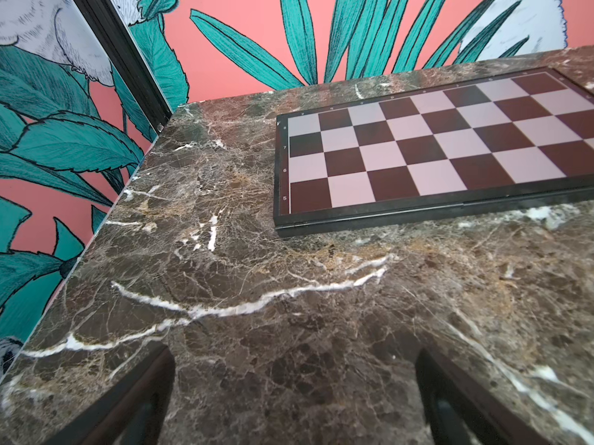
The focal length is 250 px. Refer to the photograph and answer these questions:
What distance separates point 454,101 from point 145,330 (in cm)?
32.5

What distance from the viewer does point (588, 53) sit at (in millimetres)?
298

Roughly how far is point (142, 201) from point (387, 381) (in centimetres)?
28.2

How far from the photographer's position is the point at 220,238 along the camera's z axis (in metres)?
0.227

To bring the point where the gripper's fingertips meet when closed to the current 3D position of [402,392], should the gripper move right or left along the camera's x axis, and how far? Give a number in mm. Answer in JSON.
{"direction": "right", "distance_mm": 59}

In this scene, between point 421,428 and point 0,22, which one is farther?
point 0,22

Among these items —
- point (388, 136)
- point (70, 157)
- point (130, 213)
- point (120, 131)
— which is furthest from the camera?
point (120, 131)

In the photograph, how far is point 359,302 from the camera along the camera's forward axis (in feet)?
0.569

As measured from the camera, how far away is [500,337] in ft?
0.486

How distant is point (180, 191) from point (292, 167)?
0.449 feet

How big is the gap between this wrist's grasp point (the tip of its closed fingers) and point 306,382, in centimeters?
6.8

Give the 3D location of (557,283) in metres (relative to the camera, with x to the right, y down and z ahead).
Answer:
(0.164, 0.036, 0.160)

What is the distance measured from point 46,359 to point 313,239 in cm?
21.7

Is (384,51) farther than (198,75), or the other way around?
(198,75)

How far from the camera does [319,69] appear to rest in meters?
0.376

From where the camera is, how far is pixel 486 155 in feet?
0.632

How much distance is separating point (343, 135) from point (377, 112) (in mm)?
45

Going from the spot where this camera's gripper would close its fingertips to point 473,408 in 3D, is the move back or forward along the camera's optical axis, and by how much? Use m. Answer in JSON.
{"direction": "back", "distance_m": 0.028}

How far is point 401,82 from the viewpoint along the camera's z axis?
0.328 m

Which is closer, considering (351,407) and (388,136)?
(351,407)

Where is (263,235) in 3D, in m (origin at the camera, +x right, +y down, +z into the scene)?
(-0.030, 0.010, 0.221)

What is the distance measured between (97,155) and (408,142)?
39.1cm

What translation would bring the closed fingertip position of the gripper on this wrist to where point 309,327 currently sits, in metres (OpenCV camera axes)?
(0.009, 0.017, 0.072)

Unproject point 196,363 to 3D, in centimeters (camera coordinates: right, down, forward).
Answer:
(-6.7, 8.7, 16.7)

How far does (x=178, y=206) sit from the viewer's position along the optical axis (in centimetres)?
26.2

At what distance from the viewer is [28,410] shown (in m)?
0.166

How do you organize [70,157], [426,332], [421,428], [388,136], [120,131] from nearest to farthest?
[421,428], [426,332], [388,136], [70,157], [120,131]
